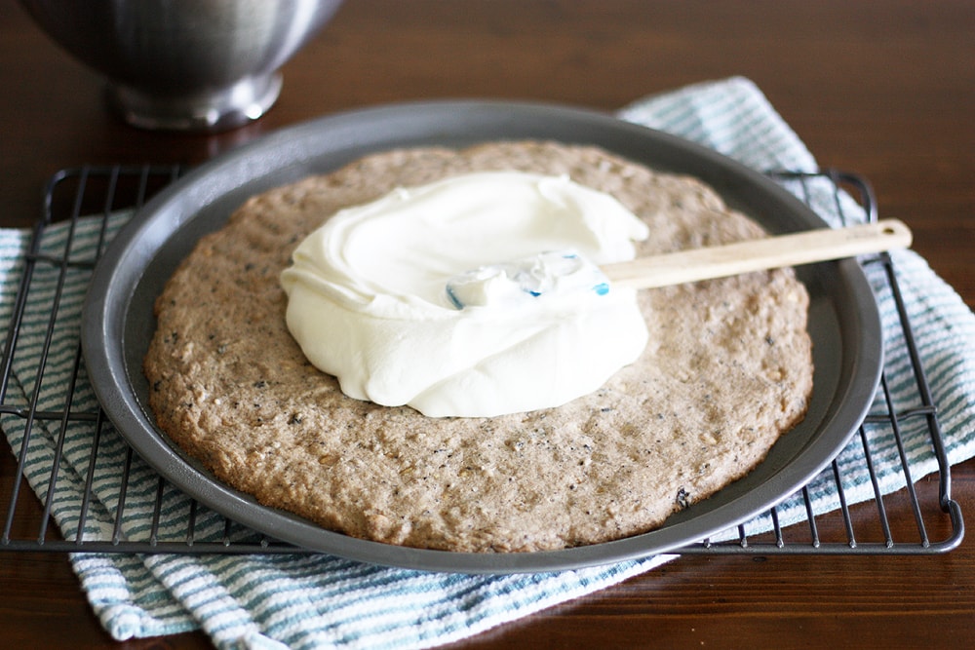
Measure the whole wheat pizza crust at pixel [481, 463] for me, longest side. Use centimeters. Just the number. 28.9
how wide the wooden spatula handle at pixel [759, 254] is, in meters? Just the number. 0.014
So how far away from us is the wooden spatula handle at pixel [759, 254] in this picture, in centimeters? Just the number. 75.1
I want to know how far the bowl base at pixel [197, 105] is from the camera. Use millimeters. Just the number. 889
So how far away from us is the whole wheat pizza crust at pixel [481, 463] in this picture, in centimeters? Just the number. 67.3
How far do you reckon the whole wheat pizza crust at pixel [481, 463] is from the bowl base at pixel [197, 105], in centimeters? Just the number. 32.4
